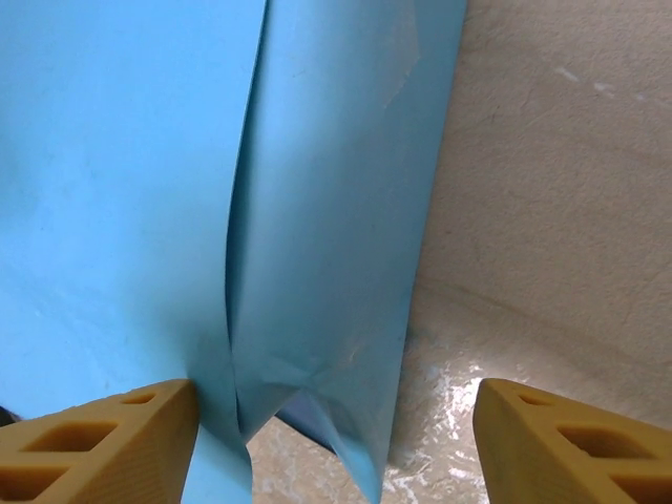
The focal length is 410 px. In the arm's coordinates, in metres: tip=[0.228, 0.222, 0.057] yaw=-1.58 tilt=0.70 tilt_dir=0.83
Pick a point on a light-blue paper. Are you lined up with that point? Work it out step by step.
Light-blue paper: pixel (217, 165)
Going straight down, the gripper lands at: (414, 351)
Error right in the image ≈ -0.003 m
Error up in the image ≈ 0.049 m
Image right, in the arm's axes = (cos(yaw), sin(yaw)) = (cos(-1.58), sin(-1.58)) = (-0.009, -1.000)
Image up, in the arm's axes = (-sin(yaw), cos(yaw)) = (1.000, -0.009)
Move = error right · image right + error up · image up = -0.003 · (-0.009, -1.000) + 0.049 · (1.000, -0.009) = (0.049, 0.003) m
Goal = tip + move = (0.228, 0.222) + (0.049, 0.003) = (0.277, 0.225) m
Distance to move = √(0.049² + 0.003²) = 0.049 m
Lined up (within 0.02 m)? 0.049 ≥ 0.02, so no
